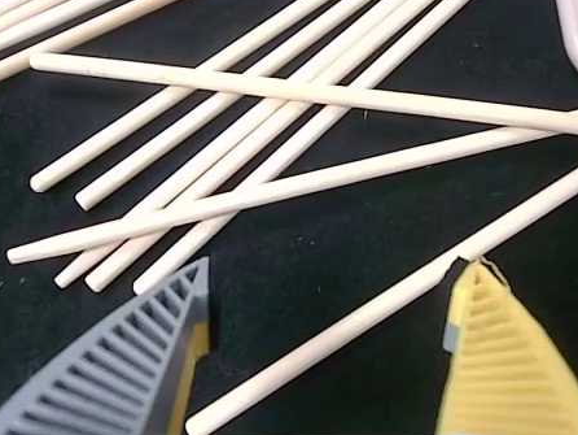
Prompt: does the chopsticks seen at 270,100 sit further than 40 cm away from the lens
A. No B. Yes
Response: A.

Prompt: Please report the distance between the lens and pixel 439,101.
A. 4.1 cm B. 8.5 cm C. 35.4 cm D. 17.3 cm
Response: D.

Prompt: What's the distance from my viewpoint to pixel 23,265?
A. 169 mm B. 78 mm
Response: A.

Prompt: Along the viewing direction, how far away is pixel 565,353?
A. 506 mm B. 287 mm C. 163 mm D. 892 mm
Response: C.

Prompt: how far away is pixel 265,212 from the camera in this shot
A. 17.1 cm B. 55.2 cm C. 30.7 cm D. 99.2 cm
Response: A.

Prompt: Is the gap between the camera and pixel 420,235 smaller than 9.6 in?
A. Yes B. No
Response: A.

